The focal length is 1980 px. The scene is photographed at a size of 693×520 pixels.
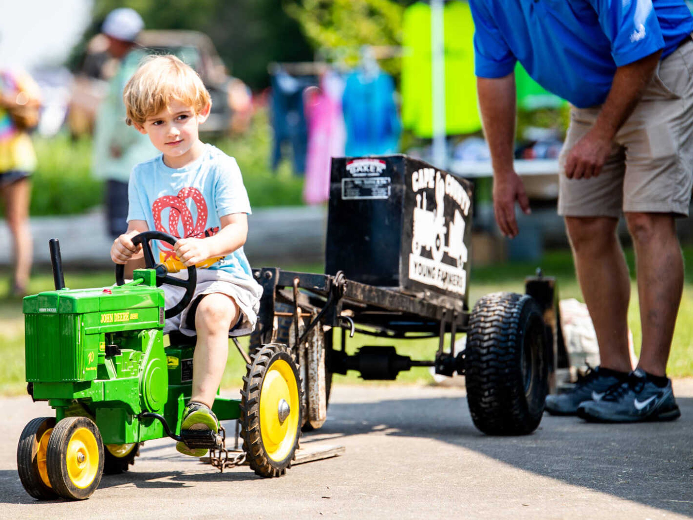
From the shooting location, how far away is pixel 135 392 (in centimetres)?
593

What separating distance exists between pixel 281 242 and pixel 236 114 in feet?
85.1

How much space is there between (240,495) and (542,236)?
848 inches

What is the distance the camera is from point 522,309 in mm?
7861

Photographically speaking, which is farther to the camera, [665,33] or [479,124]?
[479,124]

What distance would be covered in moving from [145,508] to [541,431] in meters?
2.79

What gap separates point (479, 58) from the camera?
8669 mm

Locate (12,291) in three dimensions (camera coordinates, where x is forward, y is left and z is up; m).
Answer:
(18.64, 3.15, -0.30)

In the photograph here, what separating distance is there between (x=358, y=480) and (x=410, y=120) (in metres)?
19.0

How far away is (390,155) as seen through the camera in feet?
25.7

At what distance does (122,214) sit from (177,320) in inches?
336

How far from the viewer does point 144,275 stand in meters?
6.21

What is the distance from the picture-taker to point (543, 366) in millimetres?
8289

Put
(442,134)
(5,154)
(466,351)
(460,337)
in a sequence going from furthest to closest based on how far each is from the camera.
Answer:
(442,134), (5,154), (460,337), (466,351)

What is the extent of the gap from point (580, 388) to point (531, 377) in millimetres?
663

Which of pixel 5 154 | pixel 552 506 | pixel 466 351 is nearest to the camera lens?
pixel 552 506

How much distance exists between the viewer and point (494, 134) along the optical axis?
883 cm

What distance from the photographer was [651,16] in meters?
7.82

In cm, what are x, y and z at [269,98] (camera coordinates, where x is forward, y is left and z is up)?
(4031, 156, 329)

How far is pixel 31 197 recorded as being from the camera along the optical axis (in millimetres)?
32521

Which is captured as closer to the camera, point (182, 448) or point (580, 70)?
point (182, 448)

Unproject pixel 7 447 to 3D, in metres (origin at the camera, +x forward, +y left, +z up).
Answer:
(7.70, 1.32, -0.73)
